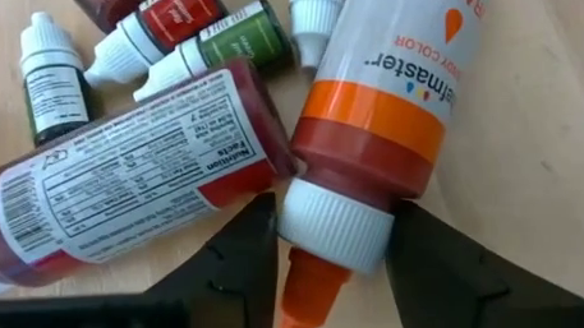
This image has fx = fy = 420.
**Question:** gripper aperture needed for the white cap at pixel (330, 225)?
**Answer:** 14 mm

**Question:** Compute the norm of the vector from the white cap at pixel (330, 225) to the orange-labelled food coloring dropper bottle at pixel (369, 130).
**Answer:** 22 mm

**Question:** What is the maximum extent of the white cap at pixel (330, 225)?
**Answer:** 25 mm

**Question:** Compute the depth of the white cap at pixel (330, 225) in camera coordinates.
**Answer:** 88 mm

